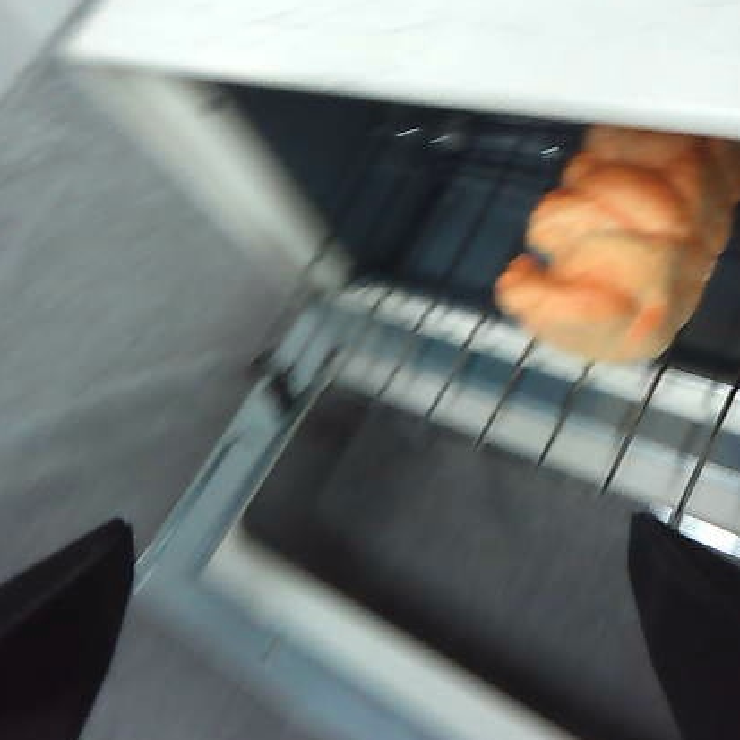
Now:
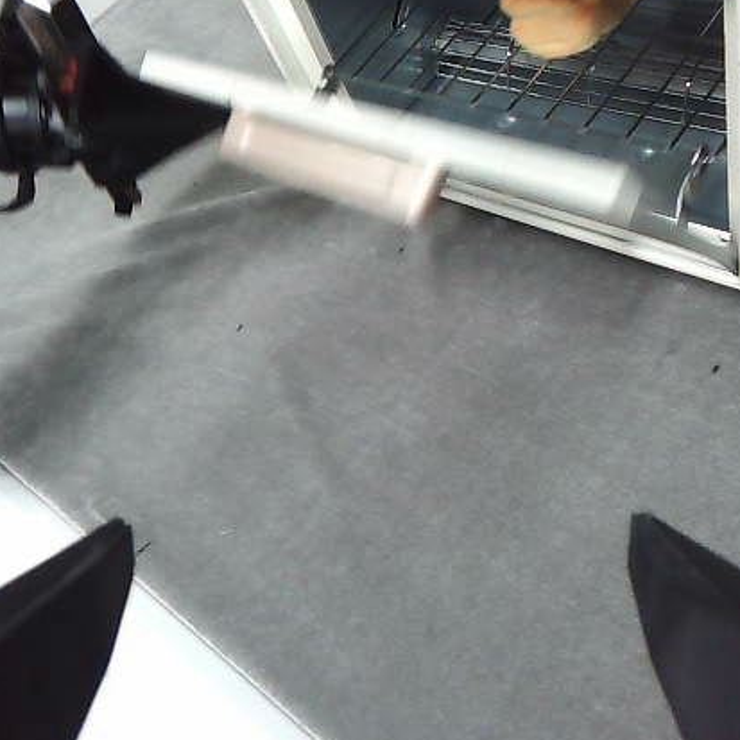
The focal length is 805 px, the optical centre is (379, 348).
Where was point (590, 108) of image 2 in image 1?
hidden
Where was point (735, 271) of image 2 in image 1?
out of view
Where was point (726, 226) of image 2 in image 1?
out of view
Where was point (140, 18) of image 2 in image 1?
[50, 102]
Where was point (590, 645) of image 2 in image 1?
out of view
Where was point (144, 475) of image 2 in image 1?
out of view
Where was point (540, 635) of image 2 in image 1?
out of view
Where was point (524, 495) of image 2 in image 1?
out of view
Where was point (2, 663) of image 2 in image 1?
on the gripper
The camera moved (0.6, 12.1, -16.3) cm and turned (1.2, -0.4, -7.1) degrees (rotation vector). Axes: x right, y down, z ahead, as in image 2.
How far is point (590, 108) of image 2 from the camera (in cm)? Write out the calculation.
In image 1: hidden, so can't triangulate
Depth by eye: about 50.8 cm
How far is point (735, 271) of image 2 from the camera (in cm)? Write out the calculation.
In image 1: out of view, so can't triangulate
Depth by eye: about 39.6 cm
